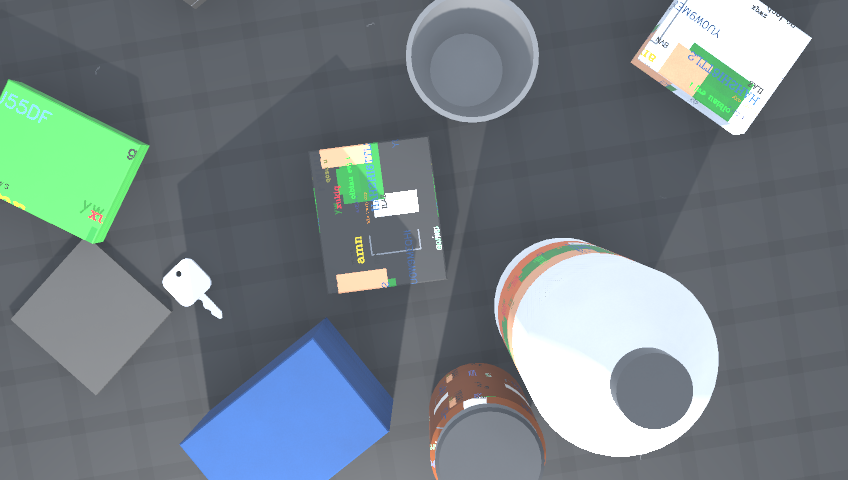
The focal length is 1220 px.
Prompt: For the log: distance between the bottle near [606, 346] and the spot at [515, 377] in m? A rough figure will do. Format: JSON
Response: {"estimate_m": 0.29}

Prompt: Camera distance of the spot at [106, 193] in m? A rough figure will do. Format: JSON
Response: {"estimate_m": 0.75}

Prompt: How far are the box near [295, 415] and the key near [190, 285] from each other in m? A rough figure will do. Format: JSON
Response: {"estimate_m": 0.14}

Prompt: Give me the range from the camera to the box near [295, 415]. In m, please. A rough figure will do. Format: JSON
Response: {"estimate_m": 0.69}

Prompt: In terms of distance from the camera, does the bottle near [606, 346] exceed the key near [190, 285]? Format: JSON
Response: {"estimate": false}

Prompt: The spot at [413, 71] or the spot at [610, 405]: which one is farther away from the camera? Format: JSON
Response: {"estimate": "spot at [413, 71]"}

